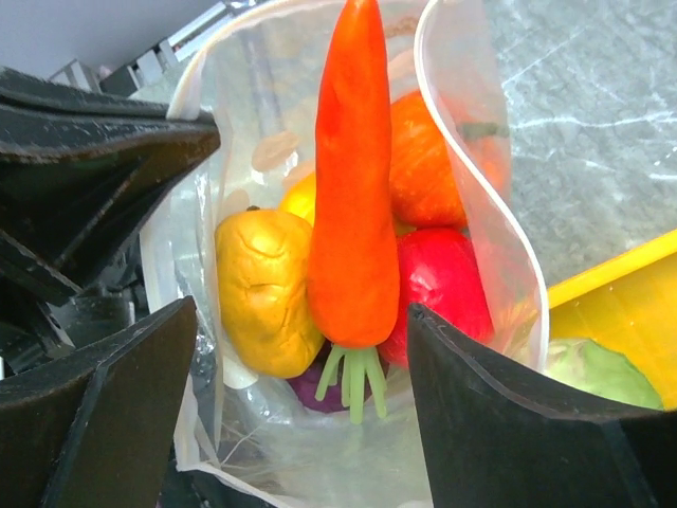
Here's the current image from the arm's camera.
Where is the yellow tray at (661, 304) left-right relative to the gripper fingers, and how far? Measure in cm. -> right 25.0
Say the depth of the yellow tray at (661, 304). Measure in cm. Just the number. -> 32.2
Give me the side offset to the bag at (259, 106), measured from the fingertips. Measure in cm. -> left 2.1
Is my end effector aligned on the carrot at (352, 258) inside 1 cm? -> No
In the approach direction, what's the distance between the fingertips and the bag at (259, 106)? Measure in cm. Just the number. -> 10.9
